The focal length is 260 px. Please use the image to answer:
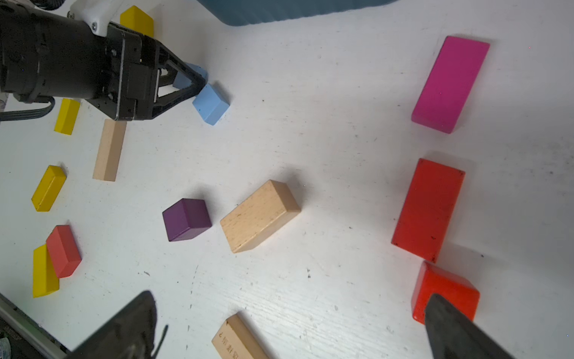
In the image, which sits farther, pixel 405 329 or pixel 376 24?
pixel 376 24

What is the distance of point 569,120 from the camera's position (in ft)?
0.514

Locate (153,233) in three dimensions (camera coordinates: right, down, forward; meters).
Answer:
(-0.151, 0.056, 0.296)

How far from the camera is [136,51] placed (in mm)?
199

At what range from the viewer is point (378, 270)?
19.5 centimetres

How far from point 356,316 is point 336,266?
36 mm

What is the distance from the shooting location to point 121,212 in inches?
12.73

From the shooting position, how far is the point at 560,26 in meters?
0.162

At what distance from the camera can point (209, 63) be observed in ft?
0.949

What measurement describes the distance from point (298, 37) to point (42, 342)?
480mm

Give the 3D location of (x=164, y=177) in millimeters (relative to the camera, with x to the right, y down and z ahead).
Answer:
(-142, -3, 299)

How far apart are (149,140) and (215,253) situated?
0.535 ft

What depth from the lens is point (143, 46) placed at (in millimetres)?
206

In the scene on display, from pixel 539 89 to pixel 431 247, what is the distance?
0.402 ft

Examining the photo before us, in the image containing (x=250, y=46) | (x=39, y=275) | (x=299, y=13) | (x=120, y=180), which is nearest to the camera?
(x=299, y=13)

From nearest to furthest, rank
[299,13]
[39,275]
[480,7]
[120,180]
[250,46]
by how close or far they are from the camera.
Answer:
[480,7] < [299,13] < [250,46] < [120,180] < [39,275]

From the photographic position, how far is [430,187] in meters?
0.172

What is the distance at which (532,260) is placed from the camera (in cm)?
15.9

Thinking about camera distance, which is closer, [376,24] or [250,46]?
[376,24]

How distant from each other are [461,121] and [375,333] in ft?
0.513

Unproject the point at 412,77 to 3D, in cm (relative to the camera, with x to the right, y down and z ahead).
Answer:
(10.0, -7.6, 19.7)

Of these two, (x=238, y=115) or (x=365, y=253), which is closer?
(x=365, y=253)

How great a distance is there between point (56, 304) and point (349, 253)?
40.2 cm
